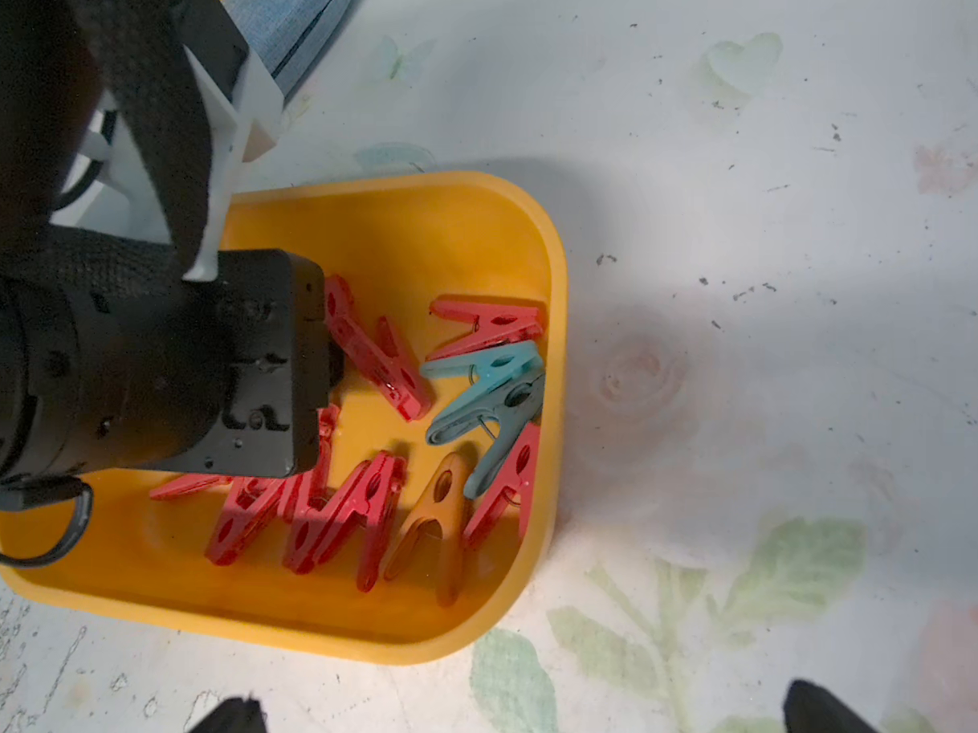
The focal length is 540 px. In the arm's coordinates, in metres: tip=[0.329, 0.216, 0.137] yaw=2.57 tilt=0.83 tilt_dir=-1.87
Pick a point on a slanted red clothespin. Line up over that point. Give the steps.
Slanted red clothespin: at (378, 360)
Spot straight below the gripper: (604, 655)
Gap right in the image ≈ -0.092 m
Gap up in the image ≈ 0.114 m
Image right, in the arm's axes = (cos(yaw), sin(yaw)) = (cos(2.57), sin(2.57)) = (-0.841, 0.541)
Image up, in the arm's axes = (-sin(yaw), cos(yaw)) = (-0.541, -0.841)
Move = gap right · image right + gap up · image up = -0.092 · (-0.841, 0.541) + 0.114 · (-0.541, -0.841) = (0.016, -0.146) m
New position = tip + move = (0.329, 0.216) + (0.016, -0.146) = (0.345, 0.070) m
Length of the move = √(0.016² + (-0.146)²) = 0.147 m
Lined up already (within 0.02 m)? 0.147 ≥ 0.02, so no
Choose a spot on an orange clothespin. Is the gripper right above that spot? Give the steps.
Orange clothespin: at (436, 527)
Spot straight below the gripper: (604, 655)
Gap right in the image ≈ -0.068 m
Gap up in the image ≈ 0.047 m
Image right, in the arm's axes = (cos(yaw), sin(yaw)) = (cos(2.57), sin(2.57)) = (-0.841, 0.541)
Image up, in the arm's axes = (-sin(yaw), cos(yaw)) = (-0.541, -0.841)
Move = gap right · image right + gap up · image up = -0.068 · (-0.841, 0.541) + 0.047 · (-0.541, -0.841) = (0.032, -0.076) m
New position = tip + move = (0.329, 0.216) + (0.032, -0.076) = (0.361, 0.140) m
Length of the move = √(0.032² + (-0.076)²) = 0.082 m
Lined up (within 0.02 m)? 0.082 ≥ 0.02, so no
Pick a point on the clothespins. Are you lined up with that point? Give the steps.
Clothespins: at (348, 515)
Spot straight below the gripper: (604, 655)
Gap right in the image ≈ -0.110 m
Gap up in the image ≈ 0.052 m
Image right, in the arm's axes = (cos(yaw), sin(yaw)) = (cos(2.57), sin(2.57)) = (-0.841, 0.541)
Image up, in the arm's axes = (-sin(yaw), cos(yaw)) = (-0.541, -0.841)
Move = gap right · image right + gap up · image up = -0.110 · (-0.841, 0.541) + 0.052 · (-0.541, -0.841) = (0.064, -0.103) m
New position = tip + move = (0.329, 0.216) + (0.064, -0.103) = (0.393, 0.113) m
Length of the move = √(0.064² + (-0.103)²) = 0.121 m
Lined up (within 0.02 m)? 0.121 ≥ 0.02, so no
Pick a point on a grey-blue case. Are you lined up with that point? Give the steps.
Grey-blue case: at (290, 7)
Spot straight below the gripper: (604, 655)
Gap right in the image ≈ -0.162 m
Gap up in the image ≈ 0.328 m
Image right, in the arm's axes = (cos(yaw), sin(yaw)) = (cos(2.57), sin(2.57)) = (-0.841, 0.541)
Image up, in the arm's axes = (-sin(yaw), cos(yaw)) = (-0.541, -0.841)
Move = gap right · image right + gap up · image up = -0.162 · (-0.841, 0.541) + 0.328 · (-0.541, -0.841) = (-0.041, -0.363) m
New position = tip + move = (0.329, 0.216) + (-0.041, -0.363) = (0.288, -0.147) m
Length of the move = √((-0.041)² + (-0.363)²) = 0.365 m
Lined up (within 0.02 m)? 0.365 ≥ 0.02, so no
